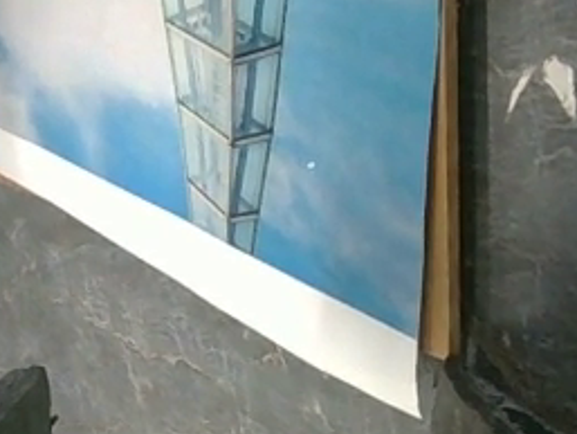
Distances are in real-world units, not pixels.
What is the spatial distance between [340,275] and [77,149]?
0.102 meters

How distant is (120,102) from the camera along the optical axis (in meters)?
0.217

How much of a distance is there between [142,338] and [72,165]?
0.048m

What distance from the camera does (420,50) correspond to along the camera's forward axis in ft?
0.452

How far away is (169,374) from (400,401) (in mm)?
94

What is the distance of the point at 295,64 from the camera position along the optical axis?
0.161 m

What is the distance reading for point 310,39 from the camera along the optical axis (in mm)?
157

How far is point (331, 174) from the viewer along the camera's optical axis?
160mm

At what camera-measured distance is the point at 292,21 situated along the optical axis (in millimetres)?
160

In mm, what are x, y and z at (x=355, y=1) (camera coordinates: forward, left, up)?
(147, -10, 32)

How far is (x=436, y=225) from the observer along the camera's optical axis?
0.144m

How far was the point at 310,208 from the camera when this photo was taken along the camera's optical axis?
0.166 m

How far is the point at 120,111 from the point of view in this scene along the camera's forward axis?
0.218m

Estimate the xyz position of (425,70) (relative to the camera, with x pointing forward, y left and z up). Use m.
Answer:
(0.138, -0.019, 0.020)

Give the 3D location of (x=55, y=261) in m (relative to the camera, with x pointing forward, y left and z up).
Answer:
(0.284, 0.069, -0.013)

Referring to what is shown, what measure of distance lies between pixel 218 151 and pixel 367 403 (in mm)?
55

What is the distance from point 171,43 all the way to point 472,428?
0.106 metres
